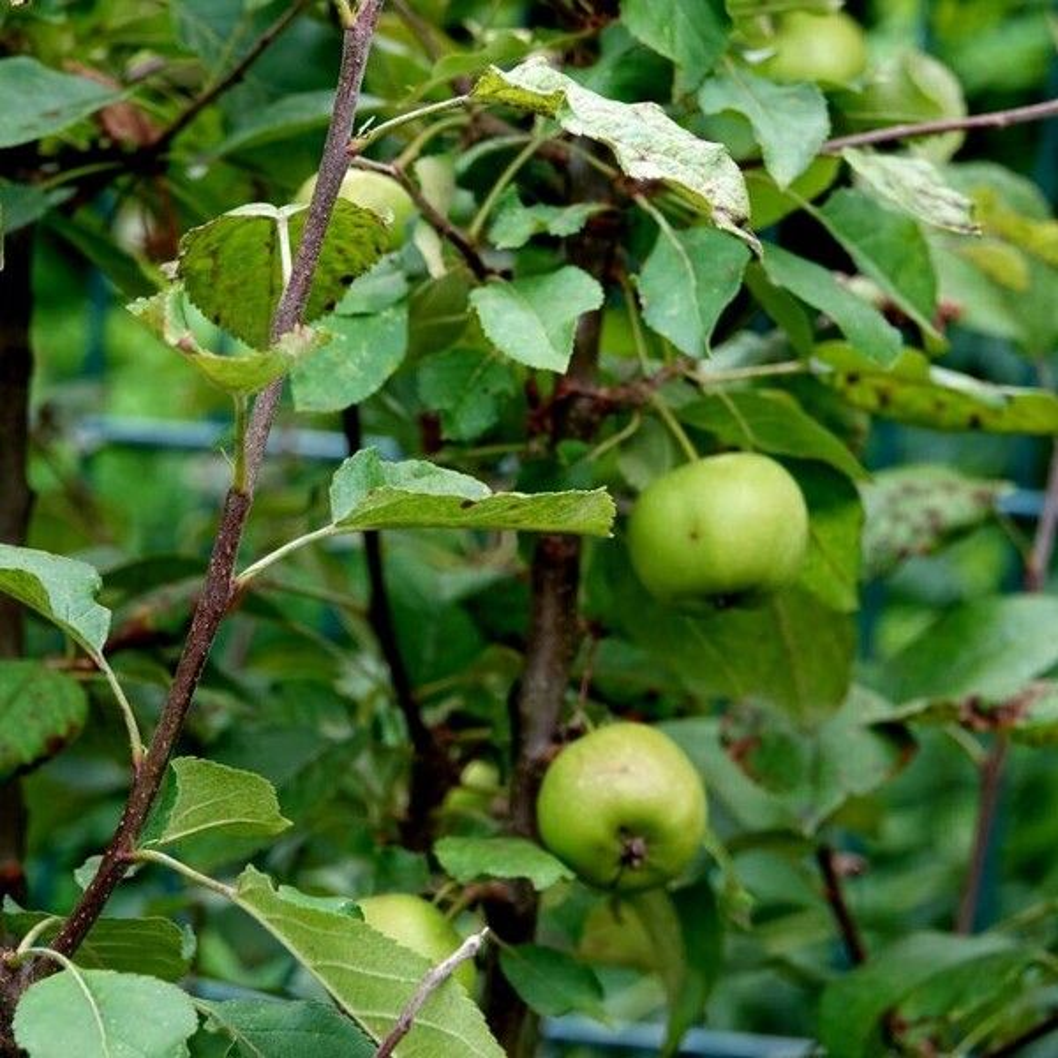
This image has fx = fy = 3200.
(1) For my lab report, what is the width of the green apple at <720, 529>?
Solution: approximately 6.2 cm
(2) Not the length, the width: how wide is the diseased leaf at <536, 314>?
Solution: approximately 3.9 cm
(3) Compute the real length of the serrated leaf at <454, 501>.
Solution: approximately 7.9 cm
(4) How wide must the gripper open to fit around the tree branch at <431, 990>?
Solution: approximately 0.4 cm
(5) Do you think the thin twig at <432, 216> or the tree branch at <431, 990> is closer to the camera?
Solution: the tree branch
